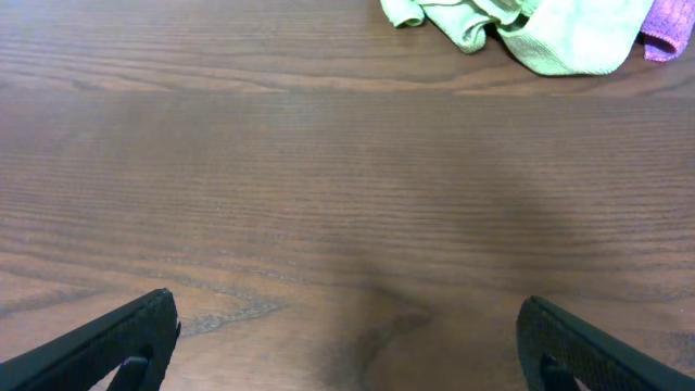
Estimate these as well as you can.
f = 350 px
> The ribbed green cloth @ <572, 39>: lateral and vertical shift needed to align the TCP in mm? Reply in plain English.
173 millimetres to the right and 68 millimetres up to line up with the ribbed green cloth @ <572, 39>.
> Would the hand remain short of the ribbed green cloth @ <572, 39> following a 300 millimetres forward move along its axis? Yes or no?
No
